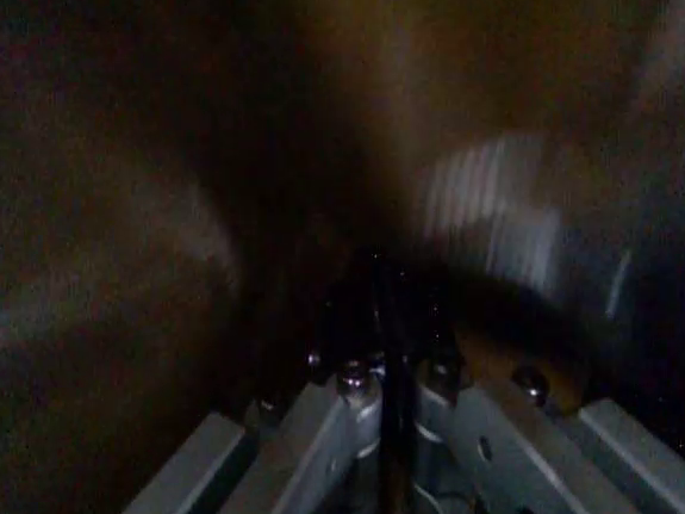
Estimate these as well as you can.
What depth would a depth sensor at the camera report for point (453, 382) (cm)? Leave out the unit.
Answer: 8.7
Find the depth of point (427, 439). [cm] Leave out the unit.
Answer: 8.7
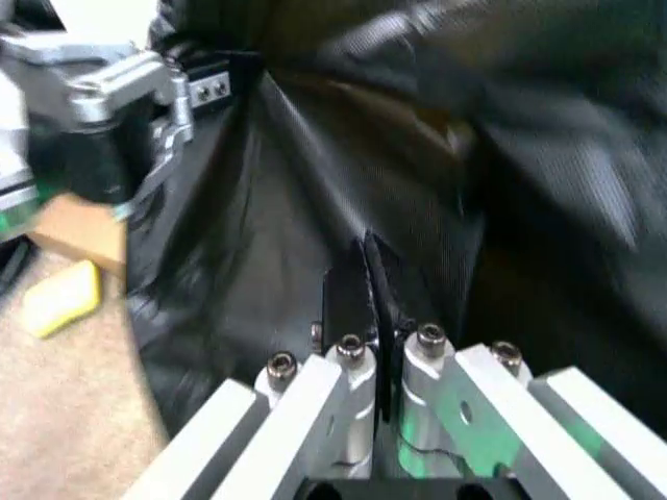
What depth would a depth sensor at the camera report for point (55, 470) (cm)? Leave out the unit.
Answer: 46.8
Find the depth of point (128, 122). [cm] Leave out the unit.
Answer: 13.9
